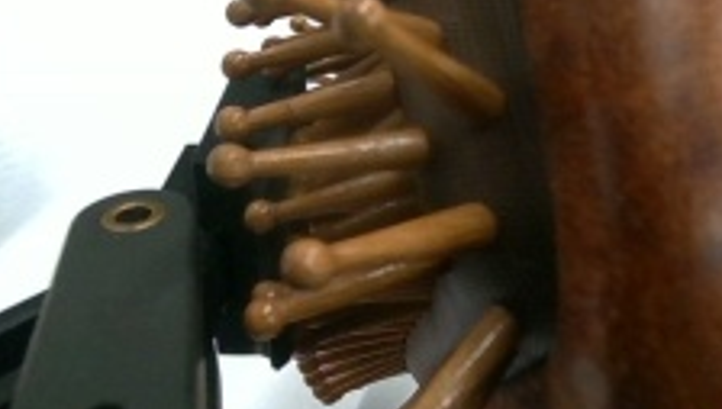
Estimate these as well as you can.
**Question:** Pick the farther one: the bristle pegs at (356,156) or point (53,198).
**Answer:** point (53,198)

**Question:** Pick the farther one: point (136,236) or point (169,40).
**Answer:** point (169,40)

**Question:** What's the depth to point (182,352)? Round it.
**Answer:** about 6 cm

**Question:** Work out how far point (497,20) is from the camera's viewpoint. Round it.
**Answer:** about 7 cm

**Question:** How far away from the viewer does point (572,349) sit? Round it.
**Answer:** about 6 cm

